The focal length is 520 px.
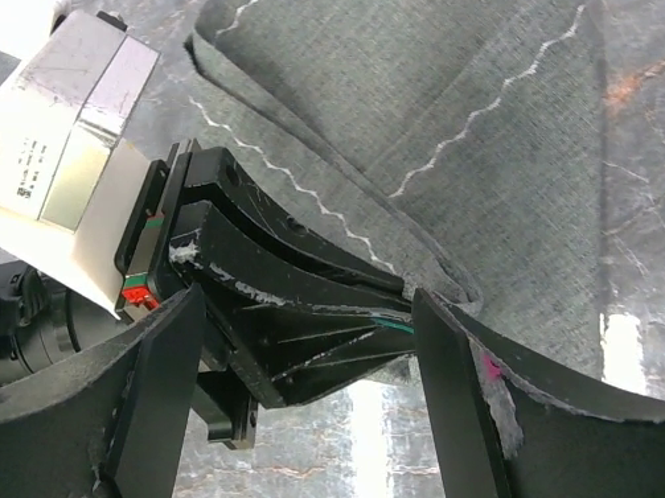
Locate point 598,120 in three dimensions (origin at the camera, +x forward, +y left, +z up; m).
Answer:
(0.242, -0.124, 0.060)

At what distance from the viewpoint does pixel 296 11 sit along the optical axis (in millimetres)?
316

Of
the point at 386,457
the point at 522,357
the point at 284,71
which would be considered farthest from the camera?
the point at 284,71

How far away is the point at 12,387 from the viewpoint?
8.2 centimetres

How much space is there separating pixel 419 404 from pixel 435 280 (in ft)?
0.224

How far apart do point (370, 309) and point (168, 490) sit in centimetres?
9.2

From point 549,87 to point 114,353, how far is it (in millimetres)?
228

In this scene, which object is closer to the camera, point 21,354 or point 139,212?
point 139,212

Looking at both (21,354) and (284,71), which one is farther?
(284,71)

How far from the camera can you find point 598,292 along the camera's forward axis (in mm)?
251

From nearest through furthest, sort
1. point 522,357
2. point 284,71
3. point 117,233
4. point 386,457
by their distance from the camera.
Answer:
point 522,357
point 117,233
point 386,457
point 284,71

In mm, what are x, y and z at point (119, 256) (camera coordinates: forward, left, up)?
(146, 61, -2)

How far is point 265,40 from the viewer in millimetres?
324

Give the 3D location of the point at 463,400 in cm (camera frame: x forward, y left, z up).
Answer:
(10.6, -2.6, -3.0)

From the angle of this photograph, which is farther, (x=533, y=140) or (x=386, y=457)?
(x=386, y=457)

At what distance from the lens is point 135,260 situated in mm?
146

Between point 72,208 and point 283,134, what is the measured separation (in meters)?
0.198

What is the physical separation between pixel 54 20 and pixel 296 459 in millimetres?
271

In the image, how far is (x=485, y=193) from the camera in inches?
10.46

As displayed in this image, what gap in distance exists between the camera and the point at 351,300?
0.604 ft

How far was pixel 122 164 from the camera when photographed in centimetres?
15.5

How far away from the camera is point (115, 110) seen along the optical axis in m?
0.114

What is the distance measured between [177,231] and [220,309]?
29 millimetres
